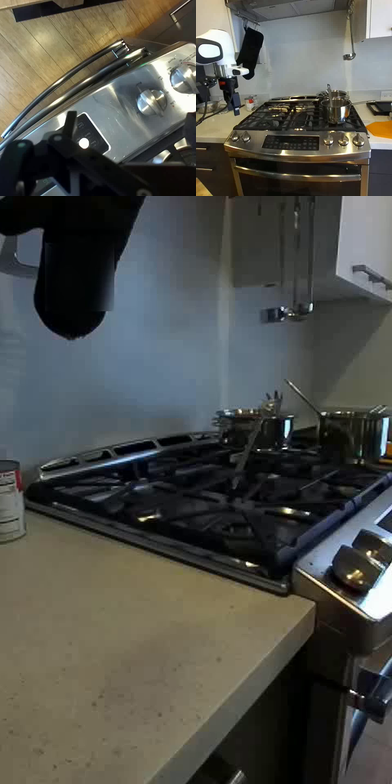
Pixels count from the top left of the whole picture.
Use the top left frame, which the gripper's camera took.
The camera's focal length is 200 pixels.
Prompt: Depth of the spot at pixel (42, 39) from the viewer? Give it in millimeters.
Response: 1179 mm.

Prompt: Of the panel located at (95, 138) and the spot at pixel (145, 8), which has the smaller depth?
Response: The panel located at (95, 138).

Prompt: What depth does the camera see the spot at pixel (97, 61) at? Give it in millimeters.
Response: 1248 mm.

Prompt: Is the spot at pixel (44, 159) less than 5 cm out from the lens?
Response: No.

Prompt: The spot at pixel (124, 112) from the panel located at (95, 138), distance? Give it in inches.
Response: 3.0 in.

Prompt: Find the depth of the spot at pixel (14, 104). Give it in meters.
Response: 1.308 m.

